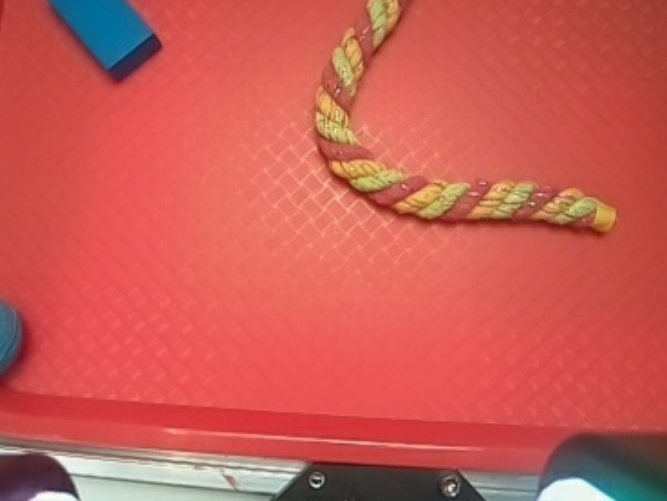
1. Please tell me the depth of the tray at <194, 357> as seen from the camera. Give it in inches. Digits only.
10.9
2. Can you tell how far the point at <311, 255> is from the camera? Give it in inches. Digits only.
11.2
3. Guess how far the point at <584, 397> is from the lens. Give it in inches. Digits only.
11.1
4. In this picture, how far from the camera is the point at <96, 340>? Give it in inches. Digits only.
10.9
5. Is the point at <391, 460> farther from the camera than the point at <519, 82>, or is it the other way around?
point at <519, 82>
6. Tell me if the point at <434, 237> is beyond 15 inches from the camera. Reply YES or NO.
NO
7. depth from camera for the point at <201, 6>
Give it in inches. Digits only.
11.8
